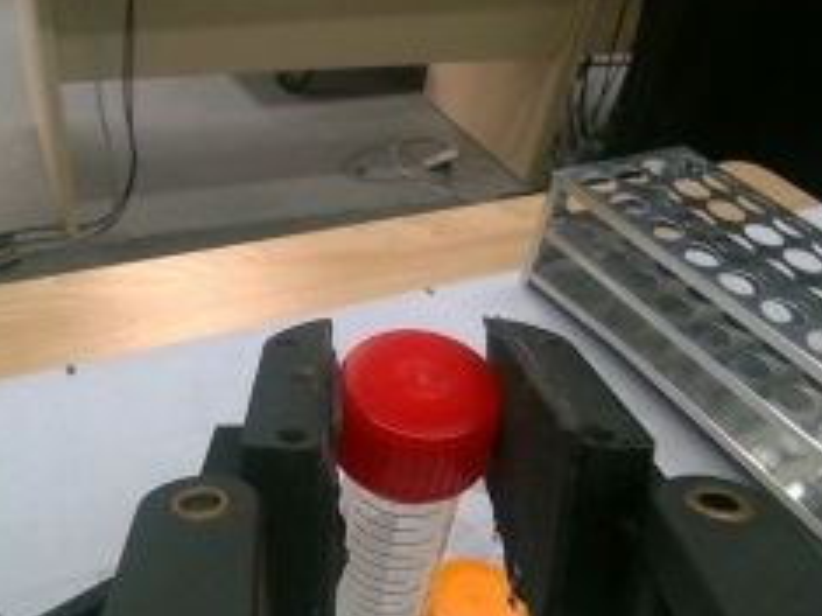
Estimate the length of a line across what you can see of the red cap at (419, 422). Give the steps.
Physical span: about 2.4 cm
Endpoints: (415, 503), (424, 335)
Span in the image = sqrt((424 - 415)^2 + (503 - 335)^2) = 168 px
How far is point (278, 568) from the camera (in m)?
0.081
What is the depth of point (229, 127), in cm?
211.6
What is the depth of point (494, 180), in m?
2.053
